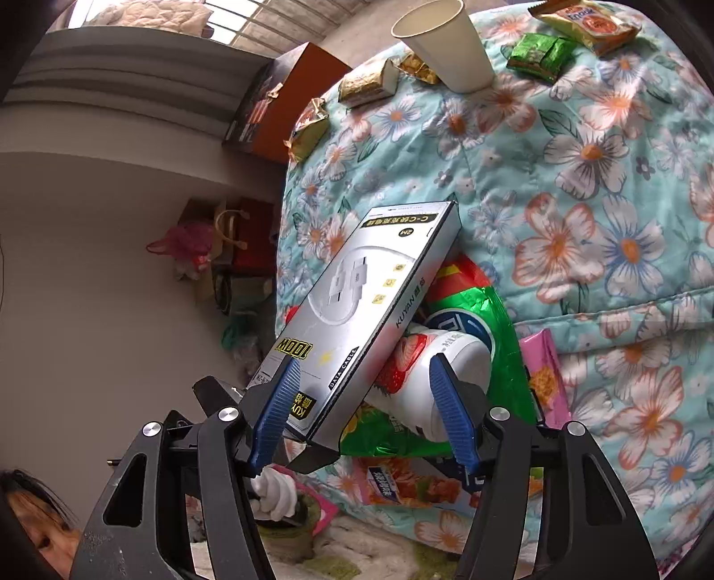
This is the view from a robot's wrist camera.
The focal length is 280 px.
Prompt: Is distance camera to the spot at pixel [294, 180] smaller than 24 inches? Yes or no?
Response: yes

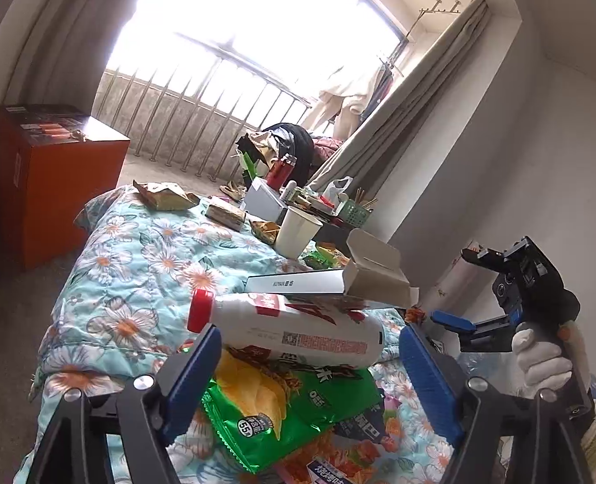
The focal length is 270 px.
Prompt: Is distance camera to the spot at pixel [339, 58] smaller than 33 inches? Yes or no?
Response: no

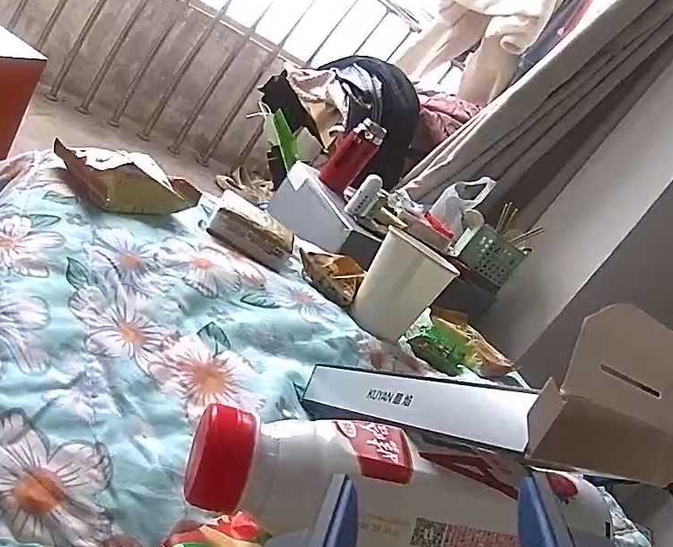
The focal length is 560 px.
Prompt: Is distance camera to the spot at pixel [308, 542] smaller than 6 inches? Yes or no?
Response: yes

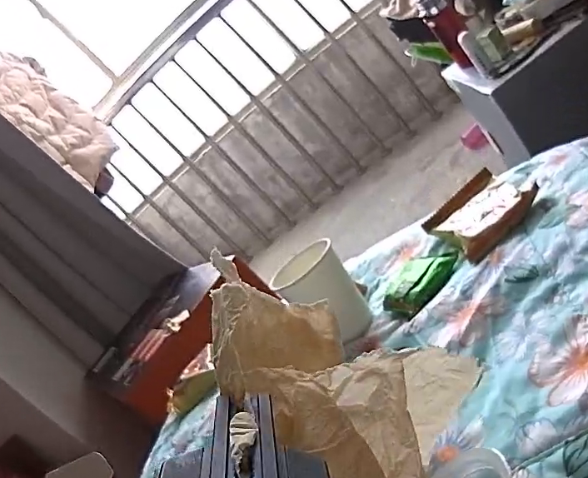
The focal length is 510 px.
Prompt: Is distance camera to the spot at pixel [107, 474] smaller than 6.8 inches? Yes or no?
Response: no

